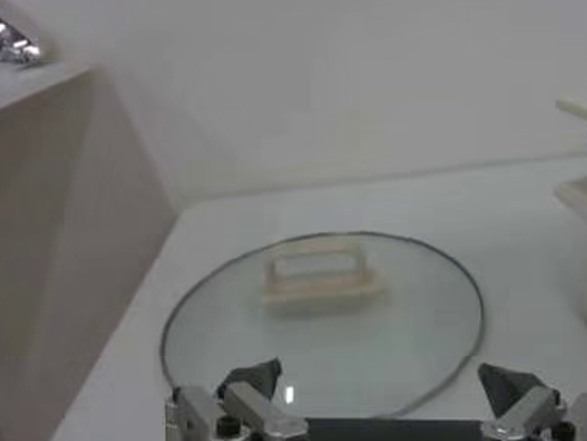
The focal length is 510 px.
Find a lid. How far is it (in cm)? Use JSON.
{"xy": [357, 304], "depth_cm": 46.4}
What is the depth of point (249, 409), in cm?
15.9
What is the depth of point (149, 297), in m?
0.507
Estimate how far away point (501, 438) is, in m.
0.144
